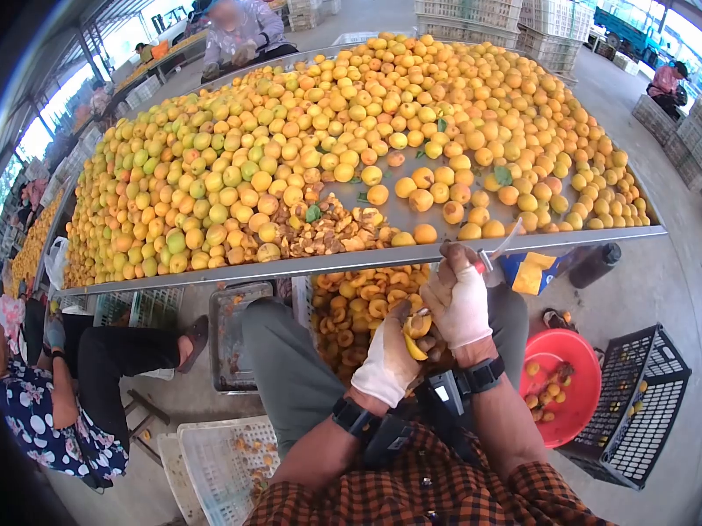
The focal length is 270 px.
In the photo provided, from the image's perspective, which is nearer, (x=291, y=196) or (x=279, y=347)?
(x=279, y=347)

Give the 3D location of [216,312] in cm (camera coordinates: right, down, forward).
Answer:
(-52.0, 18.6, 92.5)

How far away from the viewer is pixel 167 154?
56.3 centimetres

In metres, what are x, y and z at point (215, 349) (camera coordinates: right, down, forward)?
(-0.513, 0.313, 0.873)

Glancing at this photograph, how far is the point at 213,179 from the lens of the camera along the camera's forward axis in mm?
526

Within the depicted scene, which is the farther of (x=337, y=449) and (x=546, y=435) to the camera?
(x=546, y=435)

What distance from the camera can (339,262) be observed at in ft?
1.46

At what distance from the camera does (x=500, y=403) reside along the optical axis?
253mm

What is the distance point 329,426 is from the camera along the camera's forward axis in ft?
0.92

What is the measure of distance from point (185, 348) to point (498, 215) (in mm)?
1085

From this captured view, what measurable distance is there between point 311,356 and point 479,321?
29.9 centimetres

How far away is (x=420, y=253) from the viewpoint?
1.393ft

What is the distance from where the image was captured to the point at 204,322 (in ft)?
2.92

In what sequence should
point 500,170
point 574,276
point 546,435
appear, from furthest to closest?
point 574,276 > point 546,435 > point 500,170

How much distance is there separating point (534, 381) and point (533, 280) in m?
0.35

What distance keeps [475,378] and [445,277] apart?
0.442ft

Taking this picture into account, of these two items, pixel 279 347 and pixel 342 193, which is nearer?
pixel 279 347

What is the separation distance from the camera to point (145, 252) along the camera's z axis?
1.706 feet

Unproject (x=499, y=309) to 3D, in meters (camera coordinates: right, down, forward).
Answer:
(0.255, 0.082, 0.408)

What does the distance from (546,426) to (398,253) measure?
0.79m

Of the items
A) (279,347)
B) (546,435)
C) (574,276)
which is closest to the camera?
(279,347)

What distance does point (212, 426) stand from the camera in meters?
0.52

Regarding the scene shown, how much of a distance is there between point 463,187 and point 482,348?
1.101 feet
